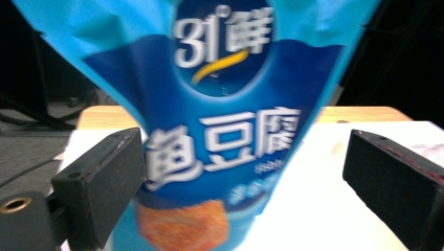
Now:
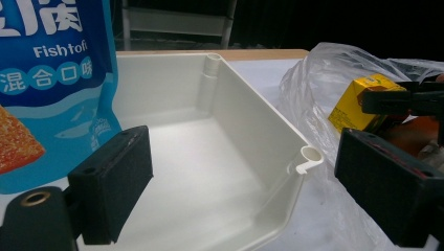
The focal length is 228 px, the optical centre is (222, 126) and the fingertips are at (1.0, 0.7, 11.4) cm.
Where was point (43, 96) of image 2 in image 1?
[248, 202]
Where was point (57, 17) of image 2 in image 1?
[277, 140]
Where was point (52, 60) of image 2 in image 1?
[265, 173]
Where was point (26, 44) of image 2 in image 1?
[254, 164]
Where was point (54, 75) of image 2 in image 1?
[263, 186]
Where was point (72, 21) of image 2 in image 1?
[286, 142]
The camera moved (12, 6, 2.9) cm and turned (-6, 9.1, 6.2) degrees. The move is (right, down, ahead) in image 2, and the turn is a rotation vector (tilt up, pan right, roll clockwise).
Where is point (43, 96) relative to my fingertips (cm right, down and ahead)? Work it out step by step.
Match in image 1: (248, 202)
Lens distortion: small
With the camera's turn undone = (248, 202) rotated by (6, -9.1, -6.2) degrees = (218, 175)
Shift in x = 218 − 43 = 175 px
Pixels from centre = 218 − 222 = -4 px
Depth = (focal length × move right − pixels from centre × move ahead) ÷ shift = (228 × 12 − (-4) × 2.9) ÷ 175 = (2736 − (-11.6)) ÷ 175 = 2747.6 ÷ 175 = 15.7 cm
Right of the camera ≈ -12.5 cm
Down from the camera ≈ -2.0 cm
From the fingertips = (right, down, depth) − fingertips = (-12.5, -2.0, 15.7) − (1.0, 0.7, 11.4) = (-13.5, -2.7, 4.3) cm
If I closed now, would that point be between the fingertips? no
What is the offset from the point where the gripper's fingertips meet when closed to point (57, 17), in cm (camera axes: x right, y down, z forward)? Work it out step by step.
Match in image 1: (277, 140)
Lens distortion: small
With the camera's turn undone = (277, 140) rotated by (6, -9.1, -6.2) degrees = (240, 112)
Shift in x = 240 − 57 = 183 px
Pixels from centre = 240 − 222 = 18 px
Depth = (focal length × move right − pixels from centre × move ahead) ÷ shift = (228 × 12 − 18 × 2.9) ÷ 183 = (2736 − 52.2) ÷ 183 = 2683.8 ÷ 183 = 14.7 cm
Right of the camera ≈ -10.8 cm
Down from the camera ≈ -7.1 cm
From the fingertips = (right, down, depth) − fingertips = (-10.8, -7.1, 14.7) − (1.0, 0.7, 11.4) = (-11.8, -7.8, 3.3) cm
If I closed now, would that point be between the fingertips? no
